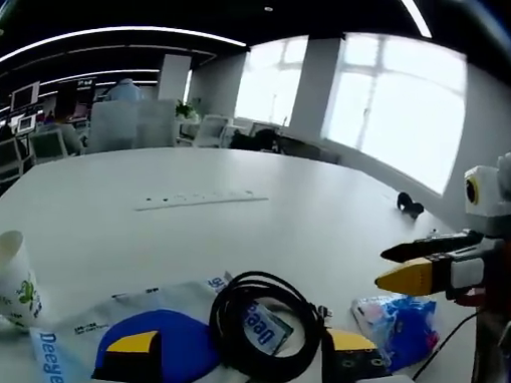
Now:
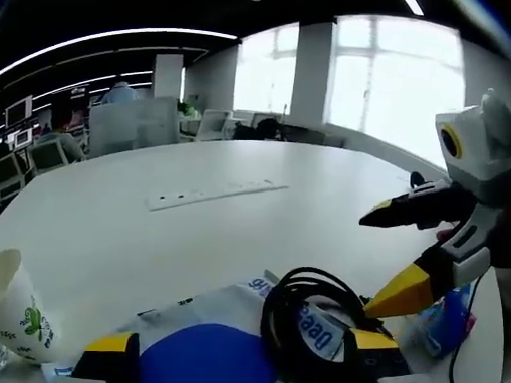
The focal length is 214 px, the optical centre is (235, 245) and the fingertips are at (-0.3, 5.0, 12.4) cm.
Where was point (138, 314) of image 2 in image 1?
[112, 296]
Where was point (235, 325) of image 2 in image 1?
[189, 314]
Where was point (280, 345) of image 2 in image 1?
[222, 335]
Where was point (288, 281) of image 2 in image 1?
[240, 282]
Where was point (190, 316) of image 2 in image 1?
[153, 302]
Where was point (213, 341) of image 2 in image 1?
[168, 325]
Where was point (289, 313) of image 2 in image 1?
[236, 309]
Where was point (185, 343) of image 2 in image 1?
[145, 324]
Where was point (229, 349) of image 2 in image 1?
[181, 333]
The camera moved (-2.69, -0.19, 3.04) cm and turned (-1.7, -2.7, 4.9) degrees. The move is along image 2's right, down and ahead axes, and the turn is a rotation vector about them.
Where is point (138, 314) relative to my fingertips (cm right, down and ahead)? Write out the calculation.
Same point in image 1: (112, 296)
Lens distortion: too large to triangulate
Estimated depth ~ 14.8 cm
Right of the camera ~ -7.6 cm
Down from the camera ~ 5.4 cm
From the fingertips = (right, down, depth) - fingertips = (-7.6, 5.4, 14.8) - (-0.3, 5.0, 12.4) = (-7.3, 0.4, 2.4) cm
If I closed now, would that point be between the fingertips? no
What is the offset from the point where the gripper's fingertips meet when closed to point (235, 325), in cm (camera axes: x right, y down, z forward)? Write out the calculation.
Same point in image 1: (189, 314)
Lens distortion: small
With the camera's turn undone = (189, 314) rotated by (1.7, 2.7, -4.9) degrees = (205, 310)
Parallax in x = 205 - 235 = -30 px
Pixels from centre = 205 - 235 = -30 px
Depth = (focal length * move right - pixels from centre * move ahead) / parallax = (214 * (-2.69) - (-30) * 3.04) / (-30) = (-575.66 - (-91.2)) / (-30) = -484.46 / (-30) = 16.1 cm
Right of the camera ~ 0.0 cm
Down from the camera ~ 6.4 cm
From the fingertips = (right, down, depth) - fingertips = (0.0, 6.4, 16.1) - (-0.3, 5.0, 12.4) = (0.3, 1.4, 3.7) cm
If I closed now, would that point be between the fingertips? no
